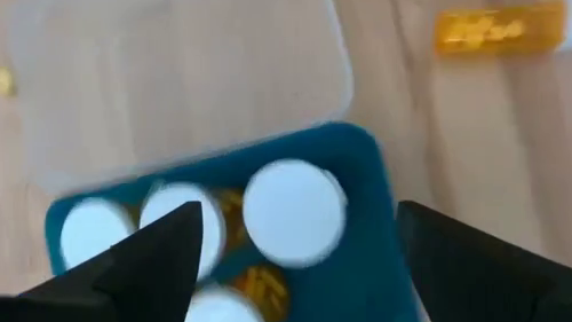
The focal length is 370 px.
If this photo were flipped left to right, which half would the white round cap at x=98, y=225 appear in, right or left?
right
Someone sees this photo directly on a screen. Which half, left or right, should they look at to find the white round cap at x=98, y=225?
left
